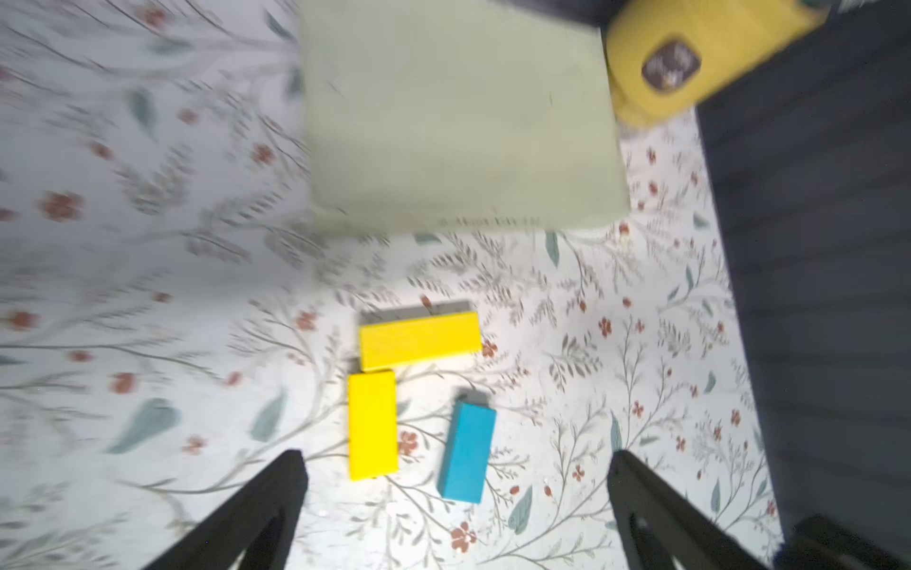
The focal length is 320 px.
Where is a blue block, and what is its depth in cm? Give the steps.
Pixel: (460, 485)
Edges: (445, 448), (488, 457)
Span in the image = sqrt((488 - 445)^2 + (457 - 448)^2) = 44 px
True span ≈ 3.2 cm
Distance = focal length * true span / span in the image = 320 * 3.2 / 44 = 23.3 cm
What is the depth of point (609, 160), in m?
0.289
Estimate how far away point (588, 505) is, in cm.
27.0
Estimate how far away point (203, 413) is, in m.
0.188
